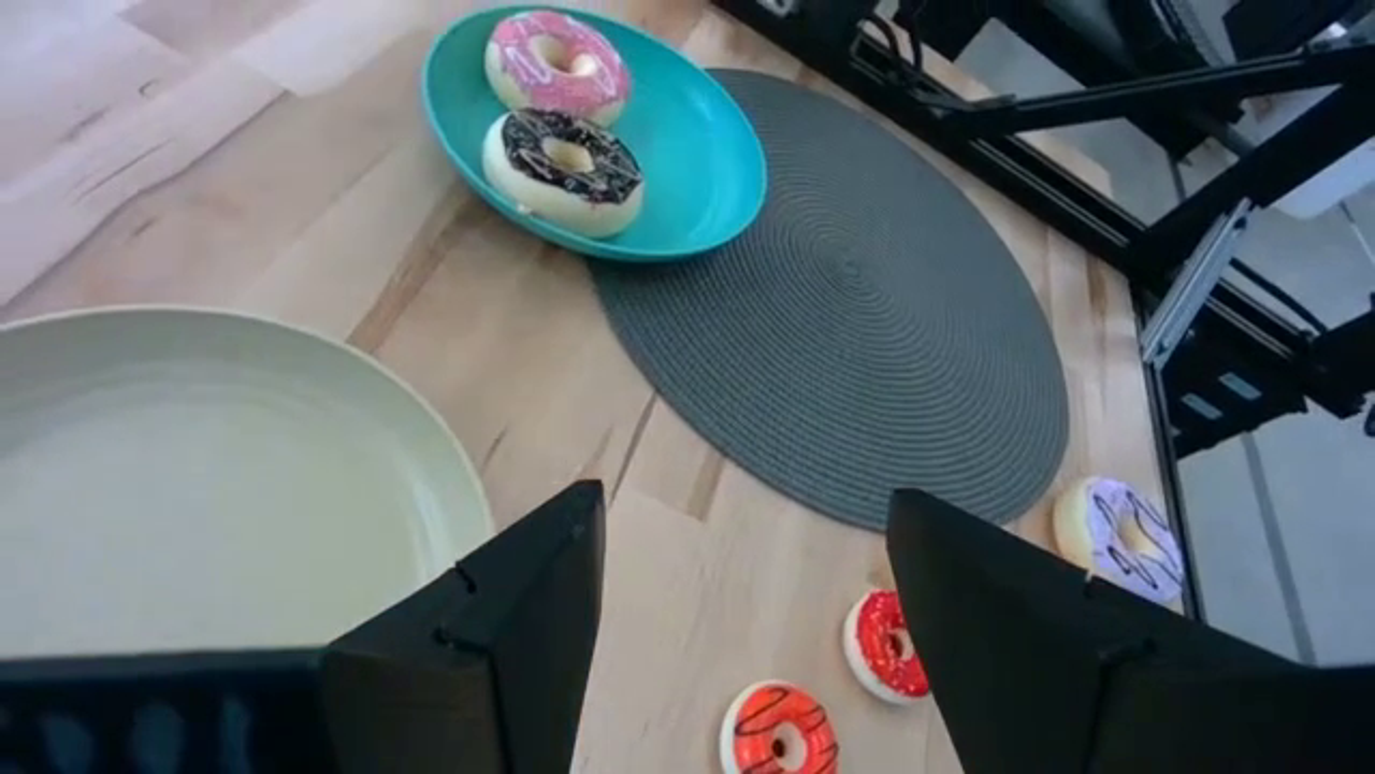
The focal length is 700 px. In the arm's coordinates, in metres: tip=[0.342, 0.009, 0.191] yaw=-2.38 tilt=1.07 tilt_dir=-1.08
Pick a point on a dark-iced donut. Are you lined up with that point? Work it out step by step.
Dark-iced donut: at (563, 164)
Going straight down, the gripper lands at: (499, 740)
Gap right in the picture ≈ -0.025 m (as if seen from straight overhead; perspective puts the point's pixel right of the landing spot)
Gap up in the picture ≈ 0.236 m
Picture right, in the arm's axes = (cos(yaw), sin(yaw)) = (cos(-2.38), sin(-2.38)) = (-0.724, -0.690)
Picture up, in the arm's axes = (-sin(yaw), cos(yaw)) = (0.690, -0.724)
Move = gap right * picture right + gap up * picture up = -0.025 * (-0.724, -0.690) + 0.236 * (0.690, -0.724) = (0.181, -0.154) m
Target = tip + move = (0.342, 0.009) + (0.181, -0.154) = (0.523, -0.145) m
Distance to move = sqrt(0.181^2 + (-0.154)^2) = 0.238 m
Lined up (within 0.02 m)? 0.238 >= 0.02, so no
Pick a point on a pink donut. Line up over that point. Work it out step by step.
Pink donut: at (555, 63)
Going straight down, the gripper lands at: (499, 740)
Gap right in the picture ≈ -0.040 m (as if seen from straight overhead; perspective puts the point's pixel right of the landing spot)
Gap up in the picture ≈ 0.329 m
Picture right, in the arm's axes = (cos(yaw), sin(yaw)) = (cos(-2.38), sin(-2.38)) = (-0.724, -0.690)
Picture up, in the arm's axes = (-sin(yaw), cos(yaw)) = (0.690, -0.724)
Move = gap right * picture right + gap up * picture up = -0.040 * (-0.724, -0.690) + 0.329 * (0.690, -0.724) = (0.256, -0.211) m
Target = tip + move = (0.342, 0.009) + (0.256, -0.211) = (0.598, -0.202) m
Distance to move = sqrt(0.256^2 + (-0.211)^2) = 0.332 m
Lined up already (within 0.02 m)? 0.332 >= 0.02, so no
